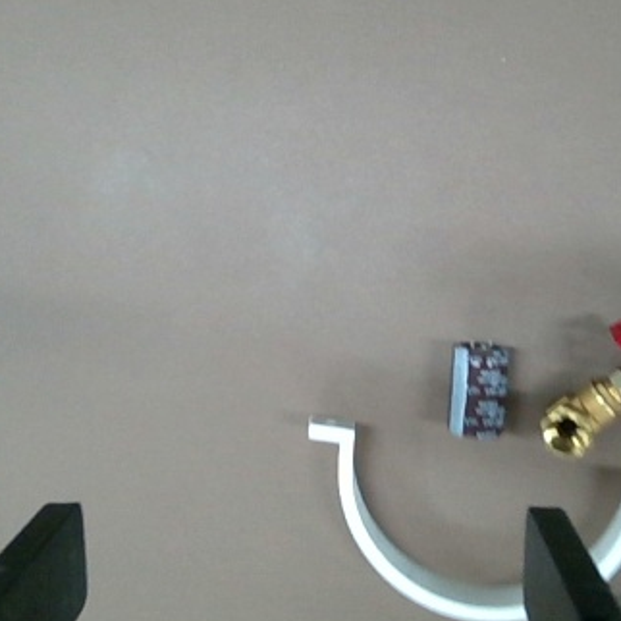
<question>Tell the distance of the fingers tips to the red-handled valve at pixel <579, 415>. In centimeters, please. Tell me briefly.</question>
<answer>Around 23.9 centimeters to the red-handled valve at pixel <579, 415>.</answer>
<question>Horizontal and vertical move so the jaws point at the white arch? In centimeters, please. Answer in a sentence.</question>
<answer>I'd say 8.4 centimeters right and 14.0 centimeters down.</answer>
<question>What is the forward (approach-axis) distance from the jaw tips to the white arch? In centimeters, please. Tell me briefly.</question>
<answer>22.3 centimeters in the pointing direction.</answer>
